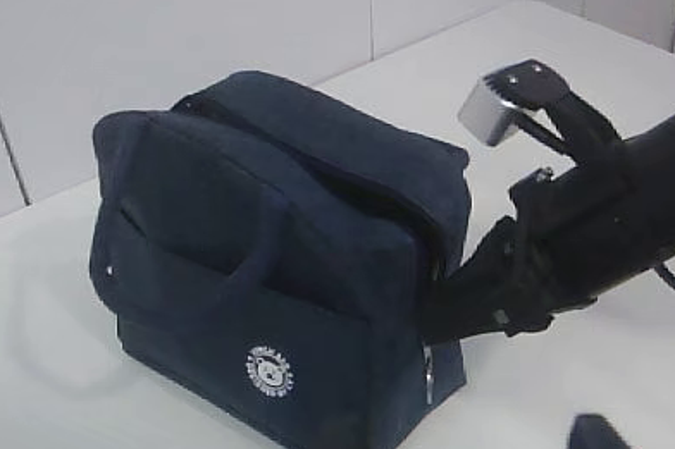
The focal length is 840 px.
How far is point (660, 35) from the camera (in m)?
1.431
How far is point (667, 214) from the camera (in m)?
0.408
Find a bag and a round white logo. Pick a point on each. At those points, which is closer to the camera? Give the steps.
Bag: at (274, 233), depth ≈ 43.0 cm
Round white logo: at (267, 367), depth ≈ 48.6 cm
Compare the depths: 43.0 < 48.6
Closer: bag
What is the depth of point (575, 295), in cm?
44.9
